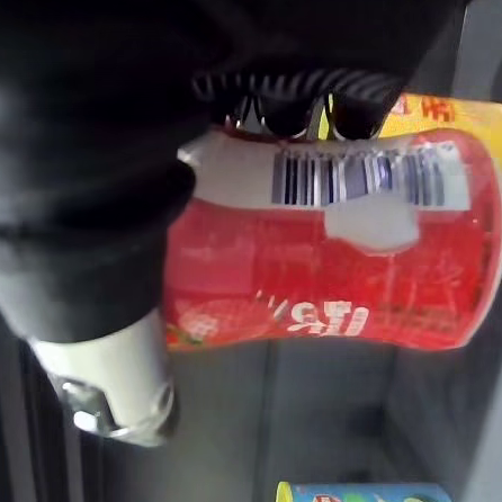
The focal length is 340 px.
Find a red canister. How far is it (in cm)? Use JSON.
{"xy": [350, 260], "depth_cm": 8.0}
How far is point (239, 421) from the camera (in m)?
0.53
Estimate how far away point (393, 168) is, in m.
0.08
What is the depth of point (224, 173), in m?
0.08
